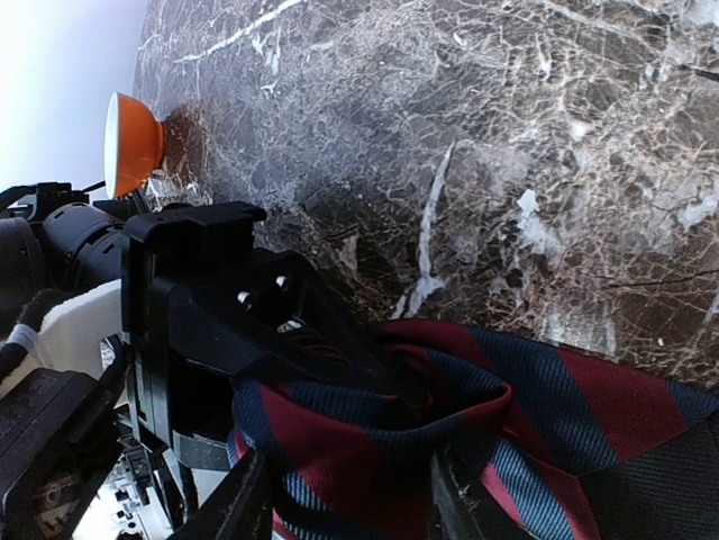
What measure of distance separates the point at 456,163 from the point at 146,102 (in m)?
0.479

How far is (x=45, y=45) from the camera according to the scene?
415 mm

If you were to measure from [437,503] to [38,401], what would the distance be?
93 mm

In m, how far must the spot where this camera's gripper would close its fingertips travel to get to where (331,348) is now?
0.041

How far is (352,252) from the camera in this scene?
157mm

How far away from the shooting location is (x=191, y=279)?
0.377 ft

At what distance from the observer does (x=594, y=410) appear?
79 millimetres

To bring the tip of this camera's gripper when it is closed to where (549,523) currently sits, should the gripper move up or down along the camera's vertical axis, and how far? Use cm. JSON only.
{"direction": "down", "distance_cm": 1.9}

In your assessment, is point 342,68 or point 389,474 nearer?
point 389,474

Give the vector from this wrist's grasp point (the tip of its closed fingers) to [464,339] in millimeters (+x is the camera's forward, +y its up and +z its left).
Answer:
(15, 32, -34)

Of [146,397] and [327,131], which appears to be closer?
[146,397]

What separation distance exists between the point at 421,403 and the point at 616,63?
4.16 inches

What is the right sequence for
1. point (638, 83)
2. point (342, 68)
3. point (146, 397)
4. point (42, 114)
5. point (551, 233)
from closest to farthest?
point (638, 83) < point (551, 233) < point (146, 397) < point (342, 68) < point (42, 114)

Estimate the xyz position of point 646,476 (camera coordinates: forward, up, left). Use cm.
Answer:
(6.8, -5.2, -7.6)

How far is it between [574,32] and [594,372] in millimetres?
90

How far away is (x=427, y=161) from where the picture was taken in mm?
123

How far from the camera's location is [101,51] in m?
0.483

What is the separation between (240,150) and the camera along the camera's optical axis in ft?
0.735

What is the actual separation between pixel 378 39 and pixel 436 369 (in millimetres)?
121

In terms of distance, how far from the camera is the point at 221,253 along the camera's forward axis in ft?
0.431

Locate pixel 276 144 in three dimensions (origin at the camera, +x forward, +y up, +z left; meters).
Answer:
(0.192, 0.066, 0.038)

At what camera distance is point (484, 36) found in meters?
0.099

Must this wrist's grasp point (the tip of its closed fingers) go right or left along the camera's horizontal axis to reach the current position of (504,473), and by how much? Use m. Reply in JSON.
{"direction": "right", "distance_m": 0.045}

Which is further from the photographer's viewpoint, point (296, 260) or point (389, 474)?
point (296, 260)

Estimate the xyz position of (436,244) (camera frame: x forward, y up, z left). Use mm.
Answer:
(125, 9, -29)

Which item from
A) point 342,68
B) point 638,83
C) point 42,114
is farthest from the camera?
point 42,114

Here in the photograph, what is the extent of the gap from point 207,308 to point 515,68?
0.113 metres
